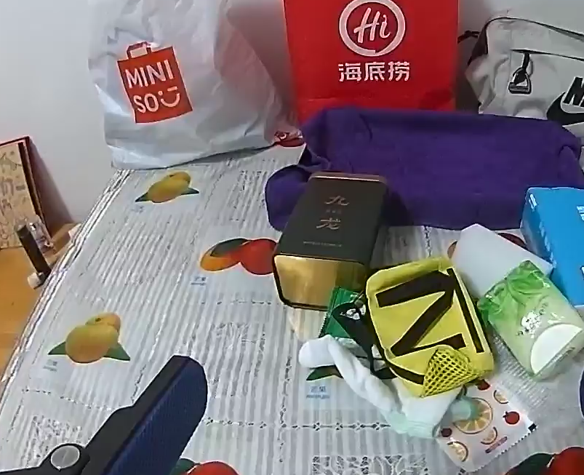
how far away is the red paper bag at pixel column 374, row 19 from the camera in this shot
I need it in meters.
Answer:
0.516 meters
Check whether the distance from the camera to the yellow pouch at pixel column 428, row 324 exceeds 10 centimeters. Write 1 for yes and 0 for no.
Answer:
1
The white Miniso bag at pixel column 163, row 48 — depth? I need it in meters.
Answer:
0.476 meters
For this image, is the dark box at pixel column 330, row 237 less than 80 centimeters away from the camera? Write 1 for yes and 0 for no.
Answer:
1
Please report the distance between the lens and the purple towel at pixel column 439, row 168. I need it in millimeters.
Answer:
519 millimeters
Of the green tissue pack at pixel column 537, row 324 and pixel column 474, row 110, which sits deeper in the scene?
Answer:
pixel column 474, row 110
